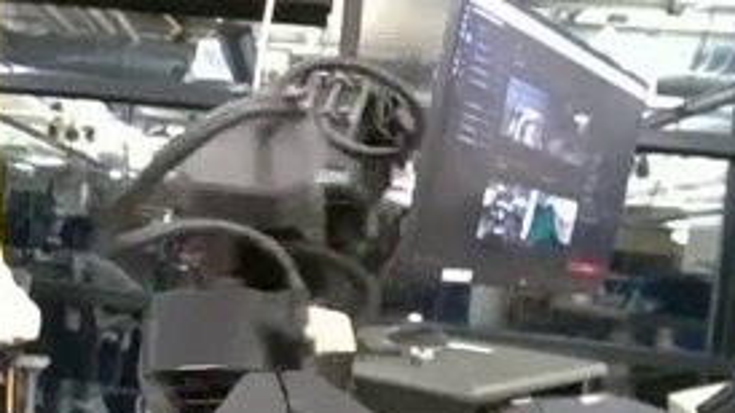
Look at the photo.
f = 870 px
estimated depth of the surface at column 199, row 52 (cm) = 347
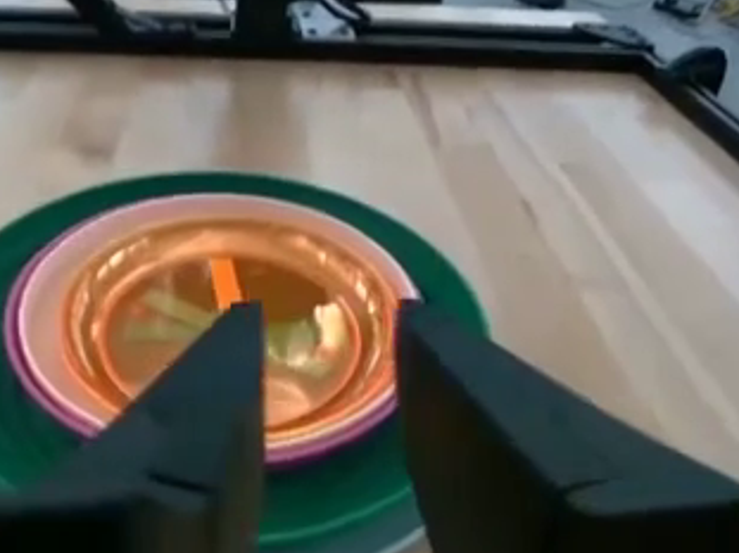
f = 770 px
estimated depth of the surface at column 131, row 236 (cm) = 38
